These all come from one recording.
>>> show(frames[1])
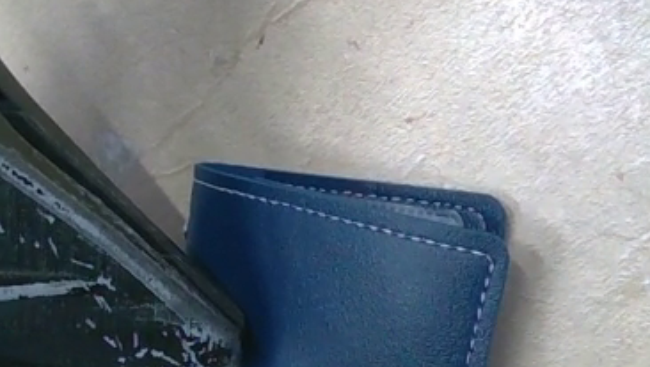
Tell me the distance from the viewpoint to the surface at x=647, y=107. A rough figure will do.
0.14 m
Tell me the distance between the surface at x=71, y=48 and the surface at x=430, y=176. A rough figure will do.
0.11 m
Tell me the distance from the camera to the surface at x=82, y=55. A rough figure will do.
0.21 m
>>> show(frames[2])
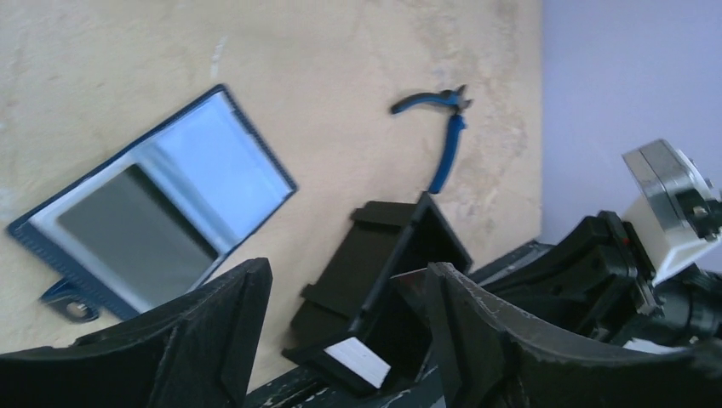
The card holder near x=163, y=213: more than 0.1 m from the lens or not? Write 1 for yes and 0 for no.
1
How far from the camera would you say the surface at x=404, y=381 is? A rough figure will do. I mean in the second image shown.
0.35 m
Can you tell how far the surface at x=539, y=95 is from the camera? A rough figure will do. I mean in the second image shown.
0.70 m
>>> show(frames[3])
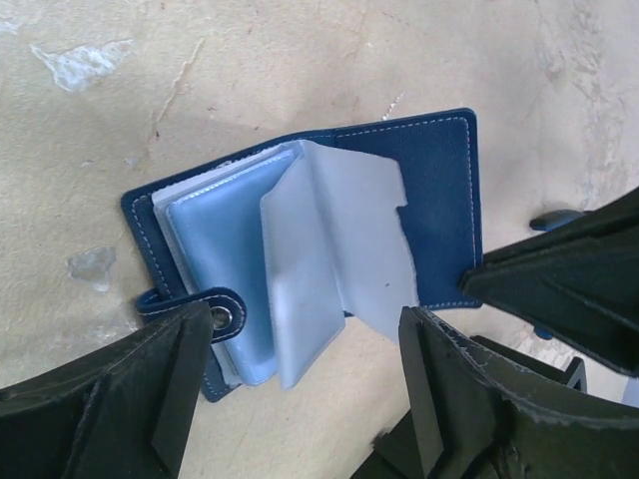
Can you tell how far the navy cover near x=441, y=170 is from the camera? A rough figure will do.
0.18 m
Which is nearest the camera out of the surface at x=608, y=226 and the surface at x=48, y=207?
the surface at x=48, y=207
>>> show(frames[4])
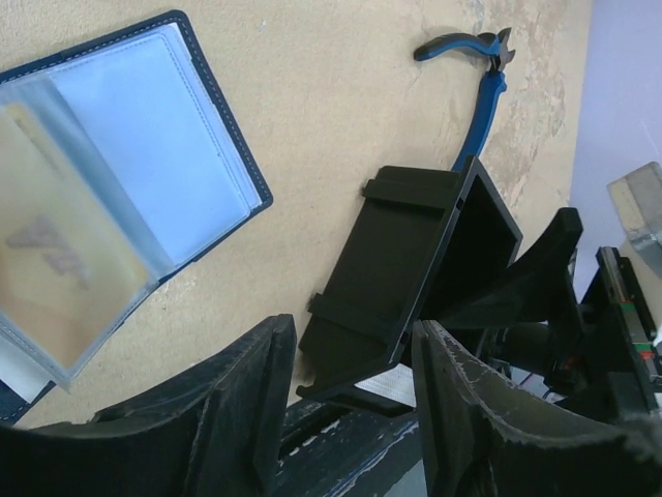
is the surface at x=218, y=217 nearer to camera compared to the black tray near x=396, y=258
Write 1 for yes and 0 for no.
1
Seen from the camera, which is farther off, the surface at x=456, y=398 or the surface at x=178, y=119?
the surface at x=178, y=119
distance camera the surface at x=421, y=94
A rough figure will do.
0.35 m
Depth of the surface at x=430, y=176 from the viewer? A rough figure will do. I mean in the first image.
0.16 m
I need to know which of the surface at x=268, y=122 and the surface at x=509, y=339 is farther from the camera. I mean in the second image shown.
the surface at x=268, y=122
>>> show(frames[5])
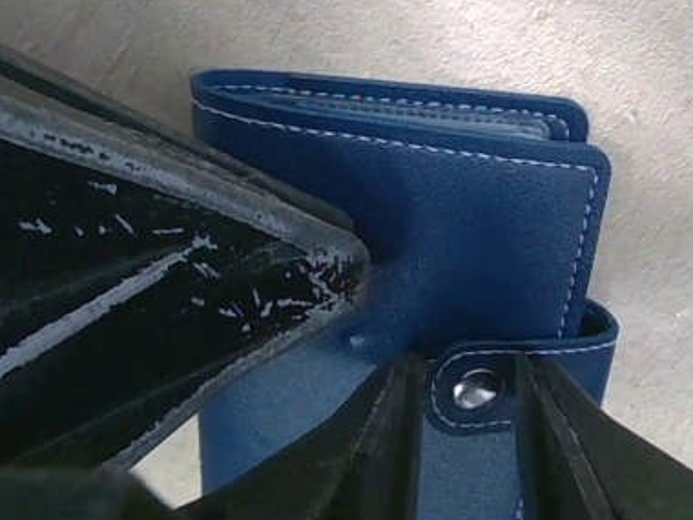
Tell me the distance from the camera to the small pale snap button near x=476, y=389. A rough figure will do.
0.15 m
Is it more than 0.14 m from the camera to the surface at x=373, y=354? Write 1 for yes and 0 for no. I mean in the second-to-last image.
1
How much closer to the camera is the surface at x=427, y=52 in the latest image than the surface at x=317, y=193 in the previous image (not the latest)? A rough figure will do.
0.15 m
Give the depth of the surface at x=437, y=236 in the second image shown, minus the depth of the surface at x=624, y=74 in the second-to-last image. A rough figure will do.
-0.25 m
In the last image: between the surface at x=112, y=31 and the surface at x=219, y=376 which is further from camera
the surface at x=112, y=31
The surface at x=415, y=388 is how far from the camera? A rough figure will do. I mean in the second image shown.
0.46 m
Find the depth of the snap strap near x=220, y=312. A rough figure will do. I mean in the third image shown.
0.16 m
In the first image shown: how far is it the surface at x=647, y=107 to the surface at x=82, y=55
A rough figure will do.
0.15 m
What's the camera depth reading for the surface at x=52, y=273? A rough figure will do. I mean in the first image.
0.14 m
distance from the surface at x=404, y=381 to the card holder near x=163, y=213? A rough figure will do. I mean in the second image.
0.26 m
